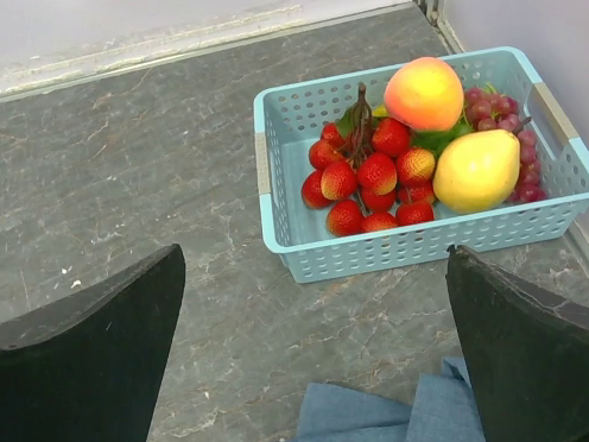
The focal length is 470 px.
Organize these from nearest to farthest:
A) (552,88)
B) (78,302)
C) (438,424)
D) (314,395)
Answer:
(78,302) < (438,424) < (314,395) < (552,88)

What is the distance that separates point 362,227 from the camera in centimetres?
45.2

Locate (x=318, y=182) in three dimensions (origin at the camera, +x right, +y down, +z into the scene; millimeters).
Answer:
(26, -40, 478)

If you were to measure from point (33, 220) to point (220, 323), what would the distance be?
284mm

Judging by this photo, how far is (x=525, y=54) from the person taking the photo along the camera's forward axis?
50.5cm

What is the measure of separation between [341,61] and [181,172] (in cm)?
27.3

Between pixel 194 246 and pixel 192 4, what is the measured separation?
397mm

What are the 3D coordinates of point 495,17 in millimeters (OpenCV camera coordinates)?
(251, -254, 550)

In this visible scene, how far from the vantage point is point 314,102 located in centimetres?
52.0

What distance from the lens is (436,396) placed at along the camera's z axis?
0.336 m

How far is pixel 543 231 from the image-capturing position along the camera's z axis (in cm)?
42.4

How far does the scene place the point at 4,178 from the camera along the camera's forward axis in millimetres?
616

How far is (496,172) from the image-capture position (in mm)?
406

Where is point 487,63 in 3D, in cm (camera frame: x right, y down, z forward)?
(21.4, -17.4, 49.3)

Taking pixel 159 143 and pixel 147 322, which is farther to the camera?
pixel 159 143

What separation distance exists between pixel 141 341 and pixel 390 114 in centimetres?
38.8

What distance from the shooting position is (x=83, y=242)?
537mm

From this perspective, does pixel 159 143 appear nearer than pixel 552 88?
No

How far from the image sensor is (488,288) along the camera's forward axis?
11.1 cm

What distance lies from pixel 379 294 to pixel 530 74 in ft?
0.896

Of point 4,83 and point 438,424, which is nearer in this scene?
point 438,424

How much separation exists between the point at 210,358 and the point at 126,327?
13.72 inches

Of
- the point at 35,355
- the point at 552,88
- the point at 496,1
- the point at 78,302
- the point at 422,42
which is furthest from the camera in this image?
the point at 422,42
